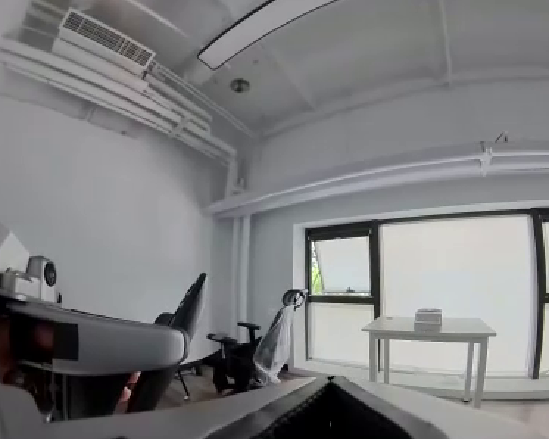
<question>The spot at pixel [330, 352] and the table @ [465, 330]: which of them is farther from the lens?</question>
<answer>spot at pixel [330, 352]</answer>
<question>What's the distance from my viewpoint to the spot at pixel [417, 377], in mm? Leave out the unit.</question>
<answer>1511</answer>
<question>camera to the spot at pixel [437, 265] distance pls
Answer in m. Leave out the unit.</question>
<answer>1.801</answer>
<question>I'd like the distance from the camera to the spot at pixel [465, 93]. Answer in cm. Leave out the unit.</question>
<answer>162.6</answer>
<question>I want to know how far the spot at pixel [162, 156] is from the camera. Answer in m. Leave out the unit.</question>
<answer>2.726</answer>
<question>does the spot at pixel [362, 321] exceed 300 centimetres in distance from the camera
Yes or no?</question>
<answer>no</answer>
